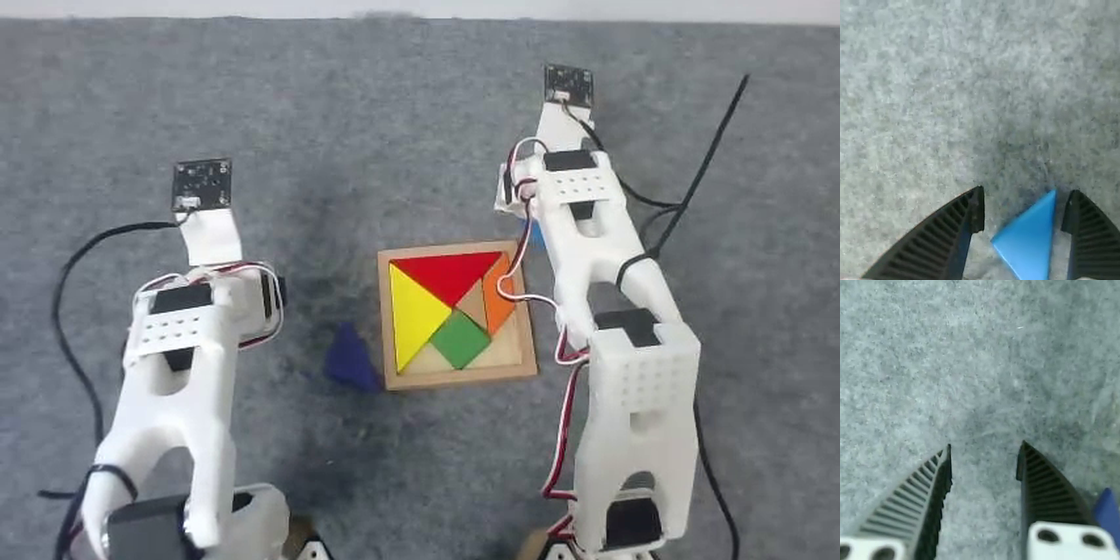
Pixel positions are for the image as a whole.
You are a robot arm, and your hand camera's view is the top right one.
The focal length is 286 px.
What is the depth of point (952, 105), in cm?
13.0
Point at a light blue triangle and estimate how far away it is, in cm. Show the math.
Location: (1028, 249)
Edge pixels: (991, 241), (1052, 247)
Span in the image = √((1052 - 991)² + (247 - 241)²) = 61 px
Physical span ≈ 2.5 cm
Distance from the camera = focal length · physical span / span in the image = 286 · 2.5 / 61 = 11.7 cm
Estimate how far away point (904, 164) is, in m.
0.136
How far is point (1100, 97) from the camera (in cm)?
11.9
